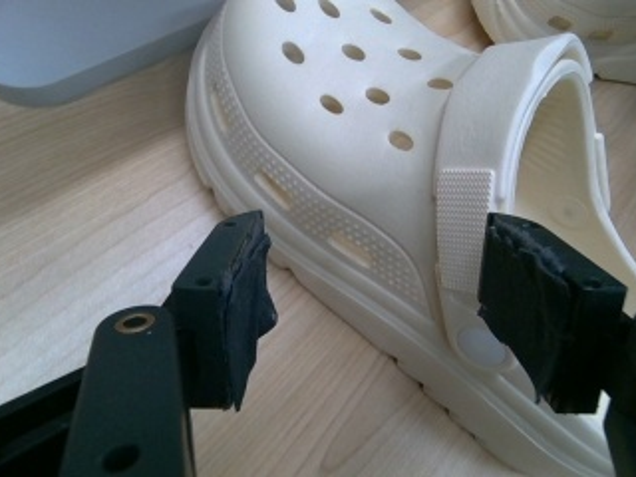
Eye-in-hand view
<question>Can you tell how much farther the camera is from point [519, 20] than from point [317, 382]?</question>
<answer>~10.5 centimeters</answer>
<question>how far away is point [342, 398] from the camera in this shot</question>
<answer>~17.4 centimeters</answer>
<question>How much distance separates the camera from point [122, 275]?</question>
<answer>~16.8 centimeters</answer>
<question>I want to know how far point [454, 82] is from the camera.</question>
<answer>~14.5 centimeters</answer>
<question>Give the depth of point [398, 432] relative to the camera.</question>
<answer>~17.5 centimeters</answer>
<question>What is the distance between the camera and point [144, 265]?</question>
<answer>~17.2 centimeters</answer>
